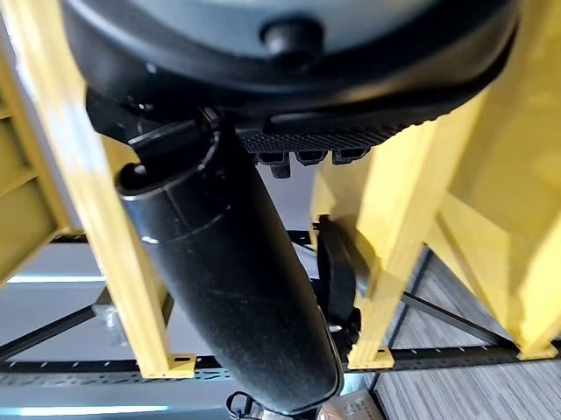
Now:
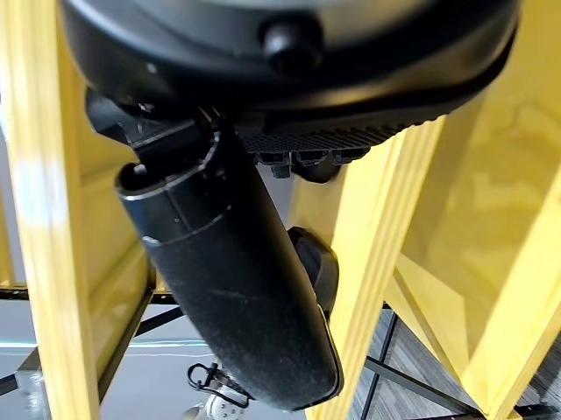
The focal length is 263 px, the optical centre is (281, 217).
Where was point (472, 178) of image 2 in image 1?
[540, 99]
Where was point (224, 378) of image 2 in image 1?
hidden
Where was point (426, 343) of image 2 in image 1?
[461, 277]
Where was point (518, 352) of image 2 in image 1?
out of view
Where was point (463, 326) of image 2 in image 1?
[505, 263]
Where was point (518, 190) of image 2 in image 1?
out of view
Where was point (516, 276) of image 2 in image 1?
out of view
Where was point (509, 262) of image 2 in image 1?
out of view
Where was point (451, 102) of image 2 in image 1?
on the gripper
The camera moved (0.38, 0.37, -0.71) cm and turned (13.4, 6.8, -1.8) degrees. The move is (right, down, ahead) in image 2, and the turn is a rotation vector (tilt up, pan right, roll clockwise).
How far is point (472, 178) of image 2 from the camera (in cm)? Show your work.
Same point in image 1: (540, 99)
Lens distortion: small
Without the rotation = (540, 99) rotated by (-13.4, -6.8, 1.8) degrees = (473, 181)
Shift in y = 181 − 178 = 3 px, too small to triangulate
Depth ≈ 61.6 cm
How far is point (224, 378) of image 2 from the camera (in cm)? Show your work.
Same point in image 1: hidden, so can't triangulate
Depth ≈ 37.7 cm
